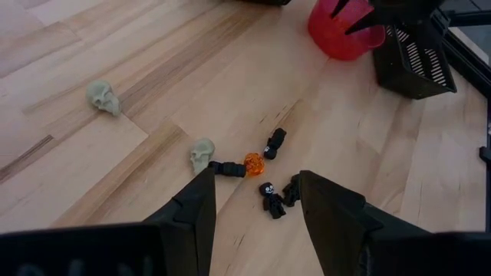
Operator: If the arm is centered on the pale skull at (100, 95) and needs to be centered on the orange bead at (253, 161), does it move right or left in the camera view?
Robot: right
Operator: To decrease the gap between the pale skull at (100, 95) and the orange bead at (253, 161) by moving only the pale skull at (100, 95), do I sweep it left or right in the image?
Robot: right
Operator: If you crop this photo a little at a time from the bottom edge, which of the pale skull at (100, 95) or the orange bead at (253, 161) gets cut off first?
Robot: the orange bead
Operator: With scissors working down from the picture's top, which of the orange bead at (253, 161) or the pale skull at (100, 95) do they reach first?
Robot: the pale skull
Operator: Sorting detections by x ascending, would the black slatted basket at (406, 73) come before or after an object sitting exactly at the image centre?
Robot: after
